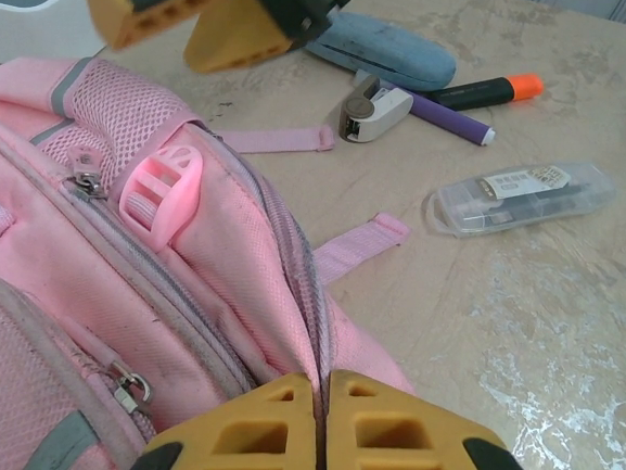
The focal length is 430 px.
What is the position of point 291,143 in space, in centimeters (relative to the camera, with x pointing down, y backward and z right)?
(-7.4, -34.8, -1.8)

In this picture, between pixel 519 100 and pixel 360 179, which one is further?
pixel 519 100

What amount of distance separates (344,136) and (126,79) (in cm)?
22.4

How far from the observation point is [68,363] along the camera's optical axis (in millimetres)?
120

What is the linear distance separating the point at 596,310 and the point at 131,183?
27.9 centimetres

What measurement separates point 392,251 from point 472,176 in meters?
0.103

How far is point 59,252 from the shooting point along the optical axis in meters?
0.133

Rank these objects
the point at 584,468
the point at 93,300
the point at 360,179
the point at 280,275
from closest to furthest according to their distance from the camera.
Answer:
the point at 280,275 → the point at 93,300 → the point at 584,468 → the point at 360,179

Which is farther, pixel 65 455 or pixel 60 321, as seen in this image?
pixel 60 321

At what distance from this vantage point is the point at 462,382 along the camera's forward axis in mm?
236

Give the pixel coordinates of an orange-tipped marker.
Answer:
(483, 91)

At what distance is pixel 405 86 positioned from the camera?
0.382 metres

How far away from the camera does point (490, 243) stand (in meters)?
0.295

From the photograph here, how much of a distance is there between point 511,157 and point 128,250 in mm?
321

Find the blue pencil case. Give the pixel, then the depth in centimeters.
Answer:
[380,51], 38.1 centimeters

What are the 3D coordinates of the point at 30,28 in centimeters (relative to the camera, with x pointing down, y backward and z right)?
(-17.0, -35.1, -23.3)

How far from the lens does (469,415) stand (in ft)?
0.740

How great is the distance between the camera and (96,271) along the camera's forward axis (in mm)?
127

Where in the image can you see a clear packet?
(515, 194)

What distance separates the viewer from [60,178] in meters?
0.139

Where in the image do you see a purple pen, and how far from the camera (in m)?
[450, 119], 0.359 m
